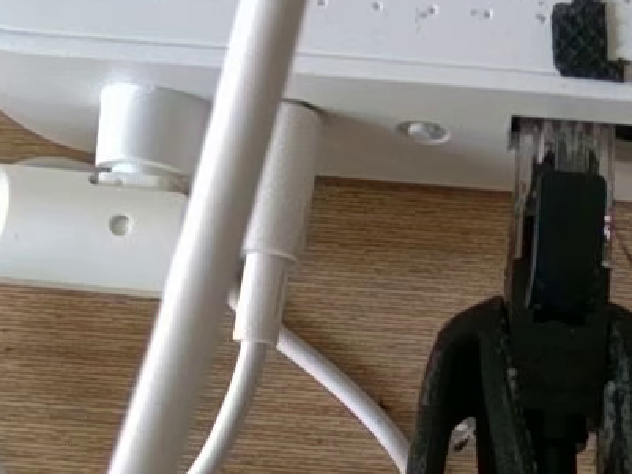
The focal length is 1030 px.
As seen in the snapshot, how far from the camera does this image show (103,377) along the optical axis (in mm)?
164

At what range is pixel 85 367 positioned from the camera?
0.540 feet

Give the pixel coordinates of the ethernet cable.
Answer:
[560, 259]

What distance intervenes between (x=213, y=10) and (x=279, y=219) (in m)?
0.027

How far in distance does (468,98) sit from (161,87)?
1.61 inches

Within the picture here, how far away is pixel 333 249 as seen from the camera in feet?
0.539

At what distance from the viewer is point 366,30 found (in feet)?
0.428

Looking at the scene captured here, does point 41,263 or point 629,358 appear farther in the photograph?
point 41,263

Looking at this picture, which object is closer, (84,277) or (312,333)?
(84,277)

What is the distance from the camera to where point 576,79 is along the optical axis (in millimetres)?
125

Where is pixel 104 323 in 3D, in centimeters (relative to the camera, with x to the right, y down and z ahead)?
(-3.2, 1.4, 16.6)

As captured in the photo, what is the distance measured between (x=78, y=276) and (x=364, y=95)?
0.145 ft

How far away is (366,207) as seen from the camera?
0.165 m

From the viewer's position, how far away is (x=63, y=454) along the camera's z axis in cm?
16.1

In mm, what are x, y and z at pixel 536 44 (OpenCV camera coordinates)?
(27, -23, 127)

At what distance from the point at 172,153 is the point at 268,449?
47mm

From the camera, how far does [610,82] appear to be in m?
0.125

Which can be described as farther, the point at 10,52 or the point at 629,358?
the point at 10,52
